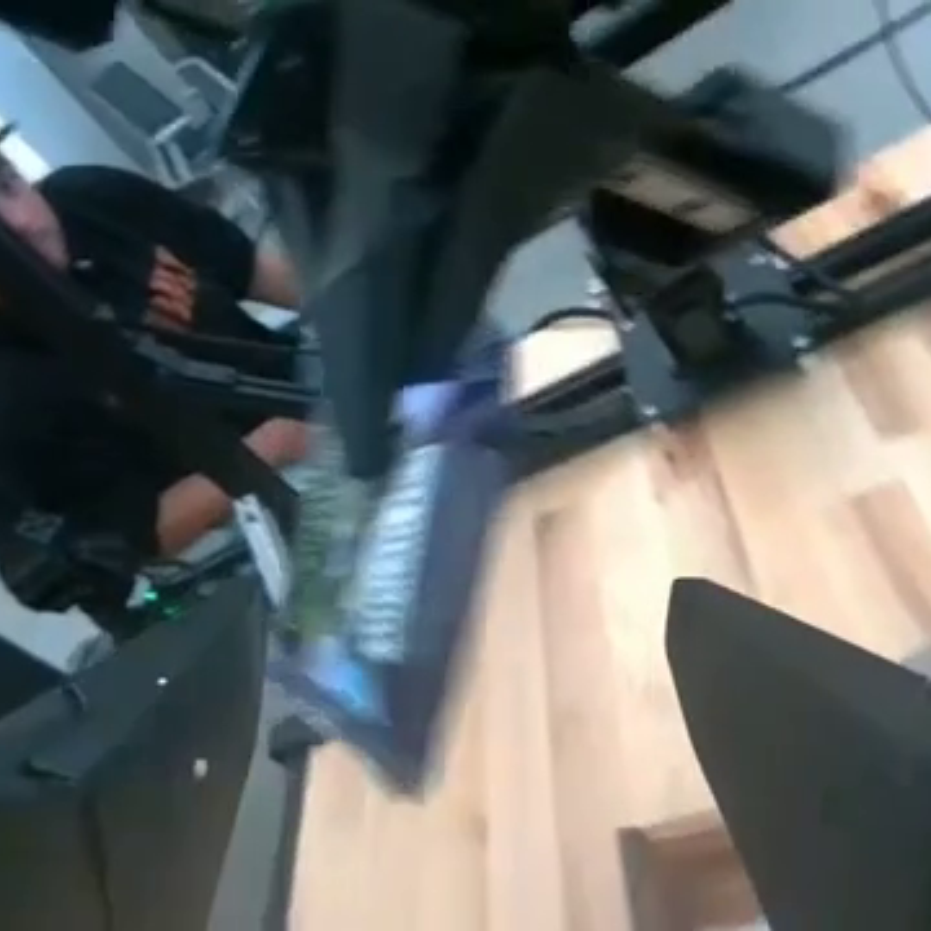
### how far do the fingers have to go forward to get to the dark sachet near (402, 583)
~1.2 in

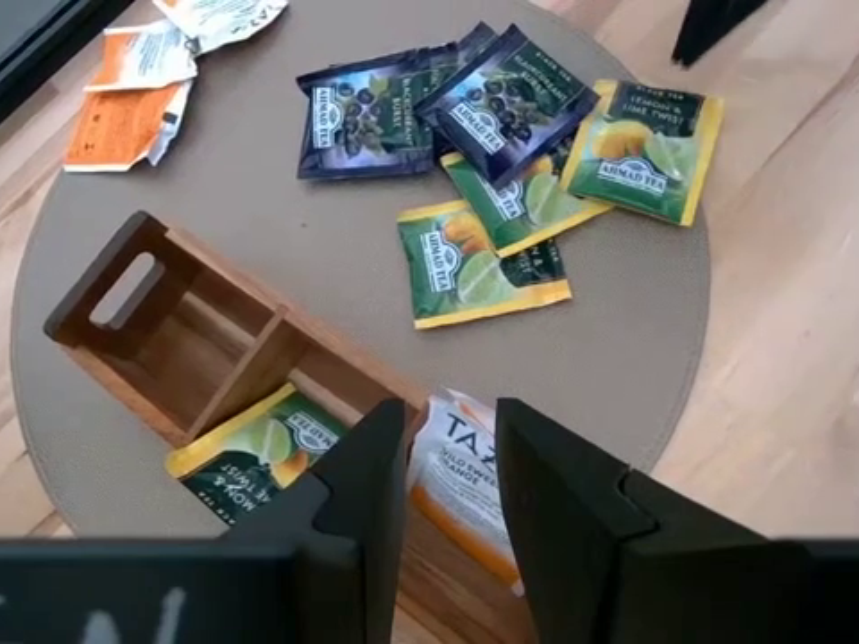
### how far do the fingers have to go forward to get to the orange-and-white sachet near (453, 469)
~3.1 in

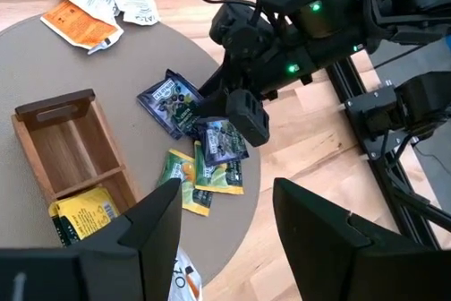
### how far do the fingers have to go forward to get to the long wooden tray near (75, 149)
~7.6 in

